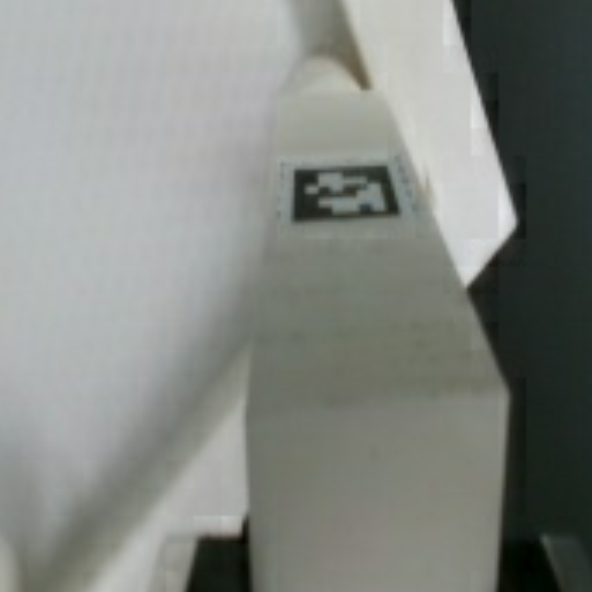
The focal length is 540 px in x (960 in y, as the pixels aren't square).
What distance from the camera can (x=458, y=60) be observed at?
0.165 meters

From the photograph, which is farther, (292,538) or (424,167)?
(424,167)

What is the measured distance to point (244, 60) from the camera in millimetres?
186

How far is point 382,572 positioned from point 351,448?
12 millimetres

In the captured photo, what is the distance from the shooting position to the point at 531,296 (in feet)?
0.701

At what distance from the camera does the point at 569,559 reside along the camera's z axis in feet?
0.265

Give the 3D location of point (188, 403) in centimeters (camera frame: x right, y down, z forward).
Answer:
(-4.0, 2.3, 21.1)

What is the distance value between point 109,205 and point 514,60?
0.147m

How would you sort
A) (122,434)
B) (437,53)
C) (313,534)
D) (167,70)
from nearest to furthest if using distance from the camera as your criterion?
(313,534), (437,53), (167,70), (122,434)

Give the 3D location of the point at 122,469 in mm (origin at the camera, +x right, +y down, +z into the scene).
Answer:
(-66, 37, 215)

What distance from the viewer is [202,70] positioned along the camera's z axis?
0.187m

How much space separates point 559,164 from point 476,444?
161mm

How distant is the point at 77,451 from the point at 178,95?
0.281ft

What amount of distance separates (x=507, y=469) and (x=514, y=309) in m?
0.042

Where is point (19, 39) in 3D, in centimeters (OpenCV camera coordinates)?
(-8.8, -4.6, 18.2)

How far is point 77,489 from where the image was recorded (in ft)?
0.706

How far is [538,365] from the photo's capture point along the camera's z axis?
220mm

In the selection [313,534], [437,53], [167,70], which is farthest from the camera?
[167,70]

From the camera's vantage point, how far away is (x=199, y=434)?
0.652 ft

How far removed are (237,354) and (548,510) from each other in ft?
0.468

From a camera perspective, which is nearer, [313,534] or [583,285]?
[313,534]

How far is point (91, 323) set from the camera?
203mm

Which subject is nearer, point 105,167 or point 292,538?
point 292,538
